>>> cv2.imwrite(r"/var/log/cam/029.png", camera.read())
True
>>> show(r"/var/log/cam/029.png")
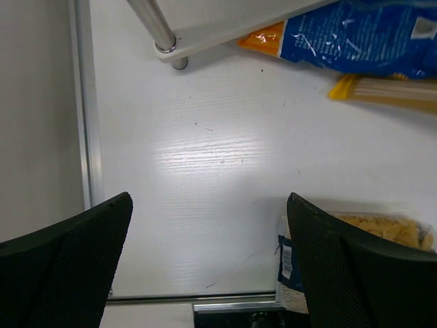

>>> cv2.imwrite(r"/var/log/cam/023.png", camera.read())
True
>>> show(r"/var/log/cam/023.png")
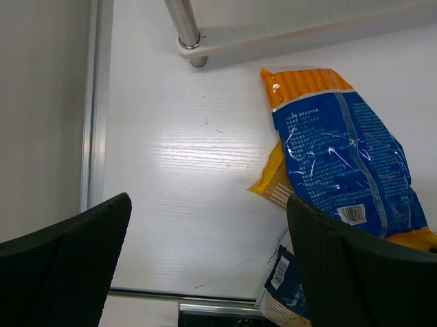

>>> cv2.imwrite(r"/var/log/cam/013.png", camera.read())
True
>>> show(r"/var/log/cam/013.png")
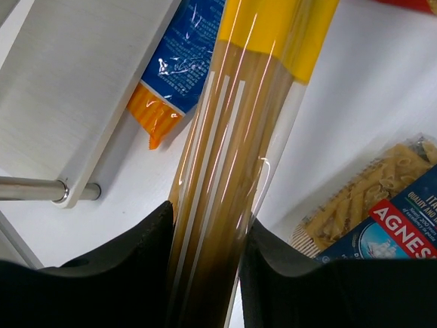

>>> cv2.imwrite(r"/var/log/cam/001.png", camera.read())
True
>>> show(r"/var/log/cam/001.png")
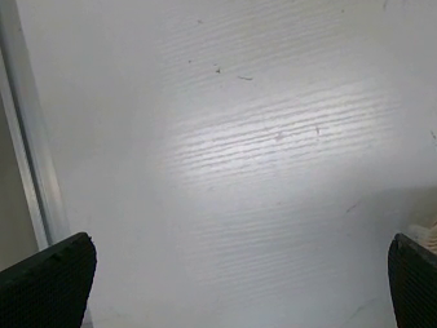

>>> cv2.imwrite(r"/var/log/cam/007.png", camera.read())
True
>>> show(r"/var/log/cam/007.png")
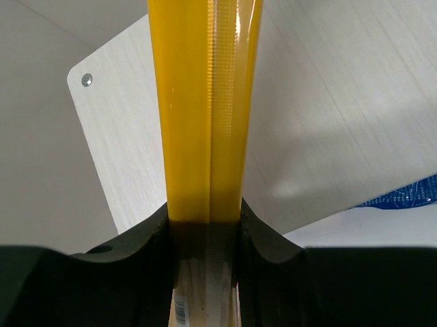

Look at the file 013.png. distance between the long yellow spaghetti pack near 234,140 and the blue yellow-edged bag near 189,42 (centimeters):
31.2
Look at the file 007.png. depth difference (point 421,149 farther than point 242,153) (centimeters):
6.1
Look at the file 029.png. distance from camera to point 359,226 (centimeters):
33.7
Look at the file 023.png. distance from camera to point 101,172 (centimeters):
42.7
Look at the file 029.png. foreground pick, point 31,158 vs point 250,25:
point 250,25
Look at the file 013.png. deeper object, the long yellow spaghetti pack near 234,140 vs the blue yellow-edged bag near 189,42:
blue yellow-edged bag
